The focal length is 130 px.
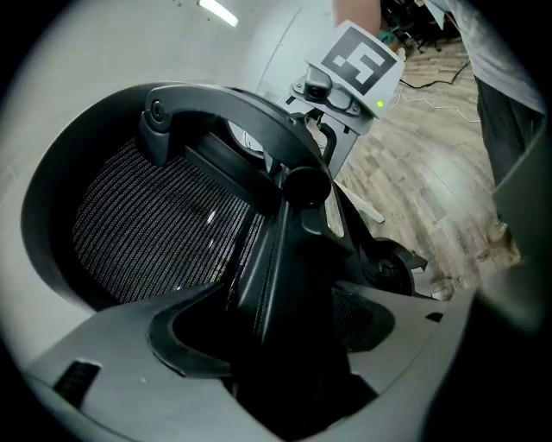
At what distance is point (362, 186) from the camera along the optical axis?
187.4cm

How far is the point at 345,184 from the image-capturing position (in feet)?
7.715

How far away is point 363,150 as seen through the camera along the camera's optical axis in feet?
6.867

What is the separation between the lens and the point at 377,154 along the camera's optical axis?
1.711m

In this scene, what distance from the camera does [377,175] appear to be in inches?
63.68

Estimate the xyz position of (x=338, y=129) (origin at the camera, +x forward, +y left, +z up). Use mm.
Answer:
(133, -76, 110)

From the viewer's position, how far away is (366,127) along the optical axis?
4.90 inches

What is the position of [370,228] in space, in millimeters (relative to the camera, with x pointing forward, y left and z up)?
(1458, -1197, -118)

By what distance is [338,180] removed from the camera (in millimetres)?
2638

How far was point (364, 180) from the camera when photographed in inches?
73.55

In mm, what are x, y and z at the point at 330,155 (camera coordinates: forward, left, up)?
(150, -69, 81)

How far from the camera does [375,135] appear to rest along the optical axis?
6.051 ft

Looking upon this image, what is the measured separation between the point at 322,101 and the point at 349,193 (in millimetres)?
1261
